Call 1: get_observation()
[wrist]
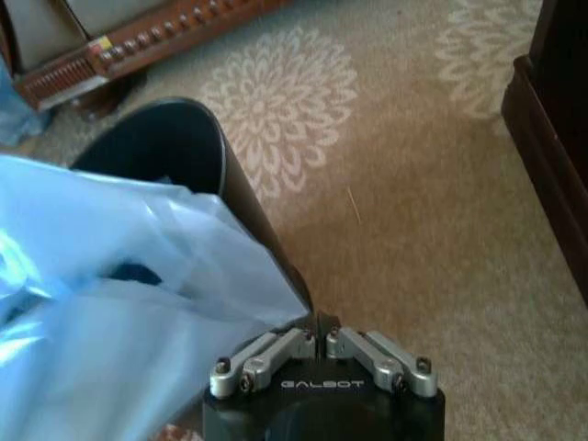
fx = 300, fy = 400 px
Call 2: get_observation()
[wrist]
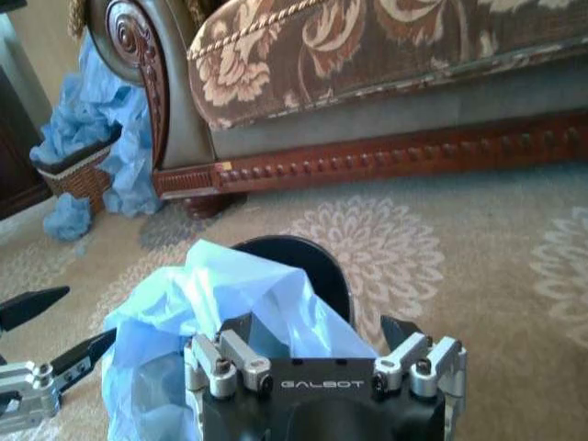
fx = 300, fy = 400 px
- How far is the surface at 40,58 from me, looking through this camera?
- 181.1 cm
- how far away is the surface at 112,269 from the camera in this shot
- 97.8 cm
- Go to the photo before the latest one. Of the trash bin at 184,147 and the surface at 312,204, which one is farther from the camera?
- the surface at 312,204
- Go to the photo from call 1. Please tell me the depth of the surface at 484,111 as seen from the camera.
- 49.3 cm
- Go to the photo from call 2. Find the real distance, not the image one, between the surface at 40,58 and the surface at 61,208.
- 114.1 cm
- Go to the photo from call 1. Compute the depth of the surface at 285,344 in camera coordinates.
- 14.6 cm
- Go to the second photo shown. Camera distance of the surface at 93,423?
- 58.3 cm
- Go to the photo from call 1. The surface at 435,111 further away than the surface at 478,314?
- yes
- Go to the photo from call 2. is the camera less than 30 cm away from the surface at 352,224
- no
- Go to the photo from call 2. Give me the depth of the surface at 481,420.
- 42.8 cm
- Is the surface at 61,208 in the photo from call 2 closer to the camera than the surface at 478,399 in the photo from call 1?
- no
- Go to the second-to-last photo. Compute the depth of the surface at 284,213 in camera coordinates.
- 53.8 cm
